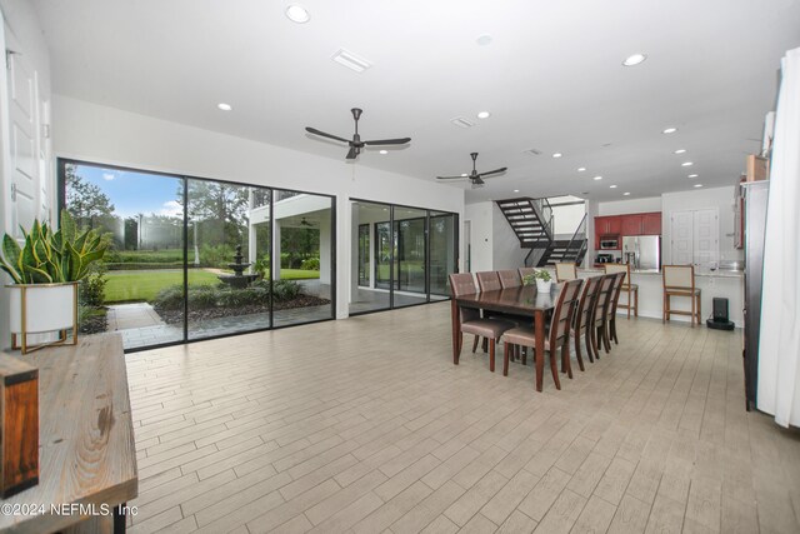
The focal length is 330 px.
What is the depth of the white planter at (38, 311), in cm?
151.3
